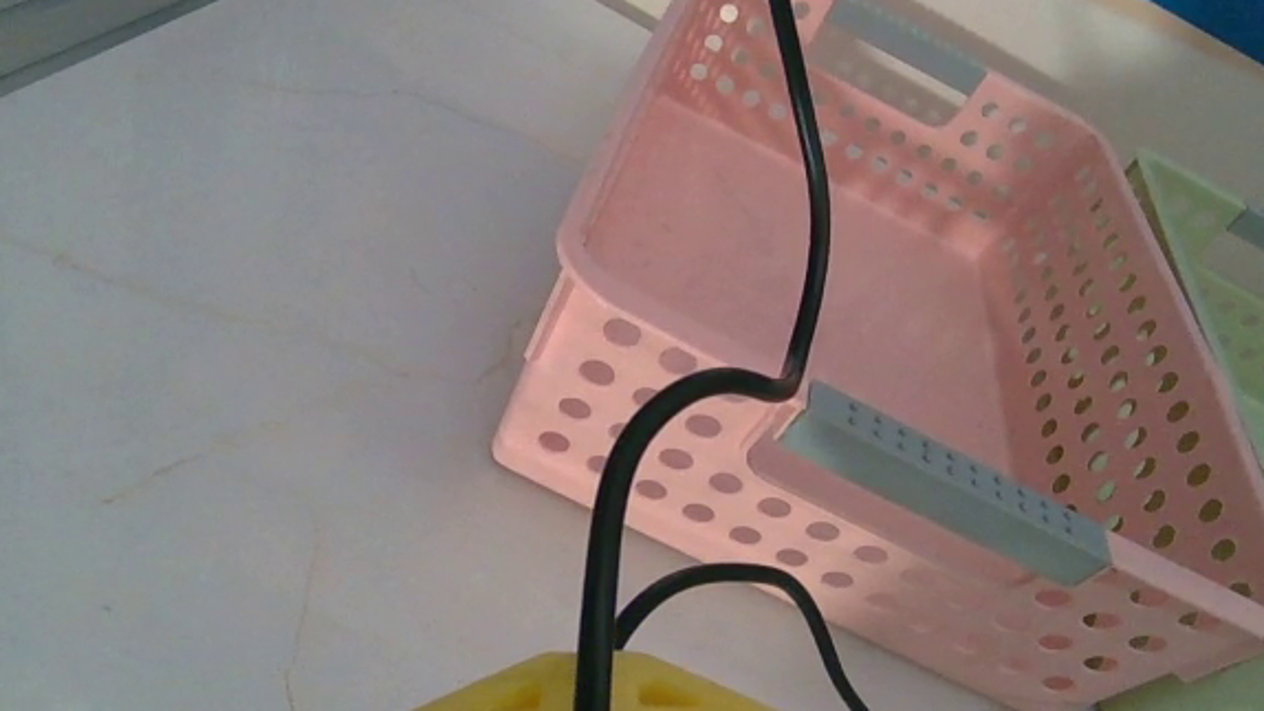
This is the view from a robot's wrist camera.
In real life, the grey strip located at <848, 436> is about eight centimetres long.
Checking the grey strip located at <848, 436> against the pink basket, the one with less depth is the grey strip.
